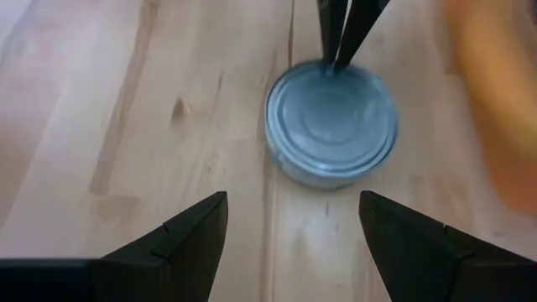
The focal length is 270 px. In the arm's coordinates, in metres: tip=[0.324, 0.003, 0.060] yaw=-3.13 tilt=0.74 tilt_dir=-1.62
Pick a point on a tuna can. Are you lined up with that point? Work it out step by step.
Tuna can: pixel (331, 112)
Going straight down, the gripper lands at: (281, 226)
Gap right in the image ≈ 0.031 m
Gap up in the image ≈ 0.066 m
Image right, in the arm's axes = (cos(yaw), sin(yaw)) = (cos(-3.13), sin(-3.13)) = (-1.000, -0.012)
Image up, in the arm's axes = (-sin(yaw), cos(yaw)) = (0.012, -1.000)
Move = gap right × image right + gap up × image up = 0.031 × (-1.000, -0.012) + 0.066 × (0.012, -1.000) = (-0.030, -0.066) m
New position = tip + move = (0.324, 0.003) + (-0.030, -0.066) = (0.294, -0.063) m
Length of the move = √((-0.030)² + (-0.066)²) = 0.072 m
Lined up (within 0.02 m)? 0.072 ≥ 0.02, so no
